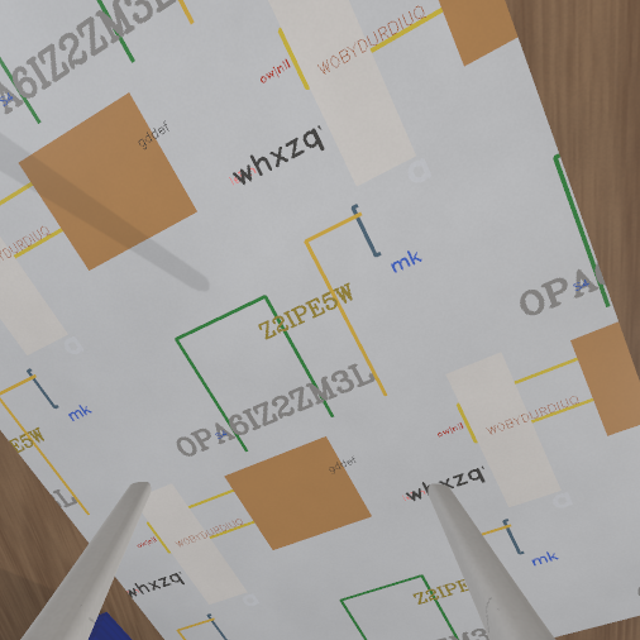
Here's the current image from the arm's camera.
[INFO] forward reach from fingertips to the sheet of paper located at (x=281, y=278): 4.0 cm.
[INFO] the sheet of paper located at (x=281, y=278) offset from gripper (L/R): Left: 0.3 cm.
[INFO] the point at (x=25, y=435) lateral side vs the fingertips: Left.
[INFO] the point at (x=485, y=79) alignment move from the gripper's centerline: Right: 5.2 cm, up: 10.3 cm.
